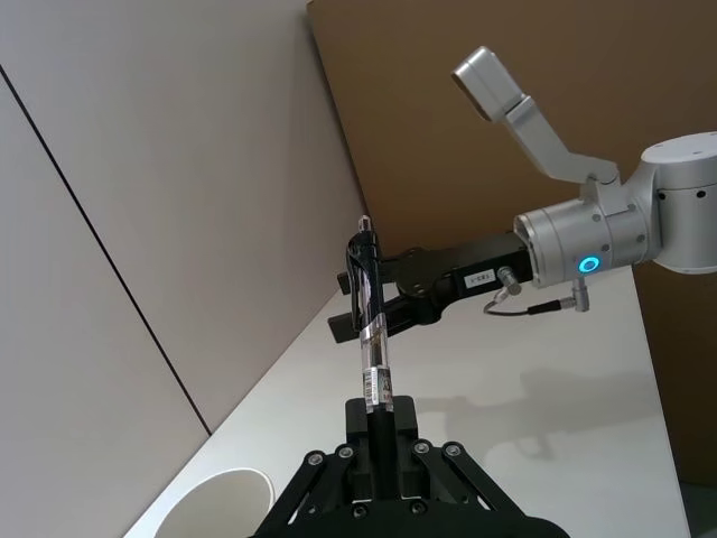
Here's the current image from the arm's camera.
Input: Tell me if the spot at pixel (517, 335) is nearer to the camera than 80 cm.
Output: Yes
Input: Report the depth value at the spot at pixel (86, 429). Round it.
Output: Approximately 44 cm
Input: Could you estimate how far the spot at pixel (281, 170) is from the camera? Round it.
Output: Approximately 76 cm
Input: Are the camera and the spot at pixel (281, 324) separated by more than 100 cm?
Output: No
